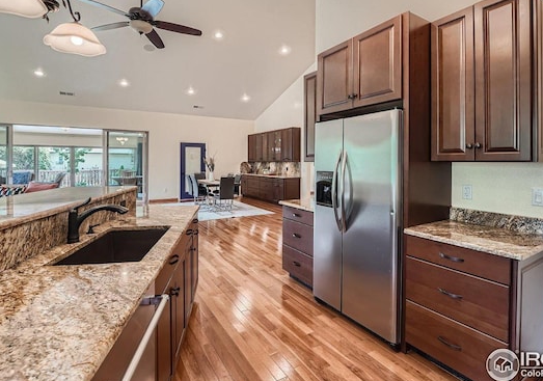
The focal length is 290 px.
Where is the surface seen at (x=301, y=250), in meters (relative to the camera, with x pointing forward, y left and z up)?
(3.00, -0.32, -0.62)

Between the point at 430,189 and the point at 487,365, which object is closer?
the point at 487,365

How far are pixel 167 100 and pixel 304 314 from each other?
296 inches

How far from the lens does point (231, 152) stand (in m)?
10.4

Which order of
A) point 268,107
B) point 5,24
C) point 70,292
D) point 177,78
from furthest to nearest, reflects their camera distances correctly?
point 268,107, point 177,78, point 5,24, point 70,292

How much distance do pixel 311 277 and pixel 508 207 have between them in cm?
171

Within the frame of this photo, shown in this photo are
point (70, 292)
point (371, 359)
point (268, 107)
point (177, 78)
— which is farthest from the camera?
point (268, 107)

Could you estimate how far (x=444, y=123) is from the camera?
1953 millimetres

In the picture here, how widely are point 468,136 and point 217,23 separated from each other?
5.29m

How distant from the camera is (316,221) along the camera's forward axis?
2.62 m

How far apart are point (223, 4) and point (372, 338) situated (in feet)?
18.5

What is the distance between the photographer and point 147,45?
542 cm

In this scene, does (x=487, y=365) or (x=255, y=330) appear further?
(x=255, y=330)

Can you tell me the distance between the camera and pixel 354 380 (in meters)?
1.74

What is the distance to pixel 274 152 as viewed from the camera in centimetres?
915

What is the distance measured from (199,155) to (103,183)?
2.93 meters

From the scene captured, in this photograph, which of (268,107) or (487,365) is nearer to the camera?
(487,365)

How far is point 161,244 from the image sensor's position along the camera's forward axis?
156 cm

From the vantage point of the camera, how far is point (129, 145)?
28.7 ft

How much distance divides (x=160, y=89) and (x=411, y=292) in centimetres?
769

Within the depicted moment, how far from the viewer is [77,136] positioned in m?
10.5

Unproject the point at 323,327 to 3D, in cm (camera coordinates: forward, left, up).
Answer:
(231, -42, -108)

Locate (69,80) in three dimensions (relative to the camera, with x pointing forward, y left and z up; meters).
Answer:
(6.74, 4.66, 2.56)
